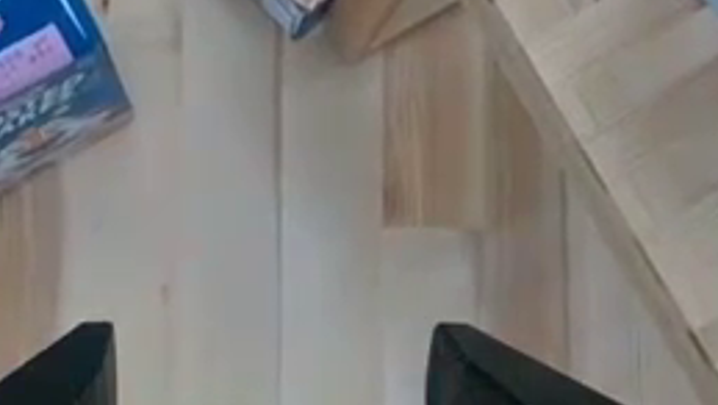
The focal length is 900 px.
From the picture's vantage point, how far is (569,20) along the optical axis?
22.9cm

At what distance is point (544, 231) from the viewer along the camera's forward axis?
40.1cm

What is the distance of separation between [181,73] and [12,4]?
136 millimetres

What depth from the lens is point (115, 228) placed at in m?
0.370

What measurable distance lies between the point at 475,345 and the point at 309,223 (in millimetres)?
284

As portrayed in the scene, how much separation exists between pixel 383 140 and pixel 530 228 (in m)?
0.072

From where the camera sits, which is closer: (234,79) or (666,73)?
(666,73)

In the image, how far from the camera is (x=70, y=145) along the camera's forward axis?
347mm

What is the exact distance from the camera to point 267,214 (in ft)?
1.252

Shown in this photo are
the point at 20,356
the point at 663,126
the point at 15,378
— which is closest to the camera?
the point at 15,378

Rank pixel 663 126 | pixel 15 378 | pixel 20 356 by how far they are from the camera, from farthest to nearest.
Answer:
pixel 20 356 → pixel 663 126 → pixel 15 378

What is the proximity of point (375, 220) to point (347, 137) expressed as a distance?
3.7cm

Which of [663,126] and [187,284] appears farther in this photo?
[187,284]

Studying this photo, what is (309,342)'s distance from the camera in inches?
14.98

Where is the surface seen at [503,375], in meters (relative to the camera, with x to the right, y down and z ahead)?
(0.014, 0.017, 0.092)

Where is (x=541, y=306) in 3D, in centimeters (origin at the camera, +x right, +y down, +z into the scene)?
(7.4, 4.4, 39.8)

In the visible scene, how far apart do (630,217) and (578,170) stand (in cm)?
1.7

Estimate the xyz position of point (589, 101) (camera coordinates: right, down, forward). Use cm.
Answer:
(5.3, -2.4, 22.8)

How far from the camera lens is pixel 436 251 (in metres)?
0.393

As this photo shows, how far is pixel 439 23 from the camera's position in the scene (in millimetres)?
401

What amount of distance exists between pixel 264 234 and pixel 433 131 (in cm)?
8.5

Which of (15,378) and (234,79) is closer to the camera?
(15,378)

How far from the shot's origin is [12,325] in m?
0.359
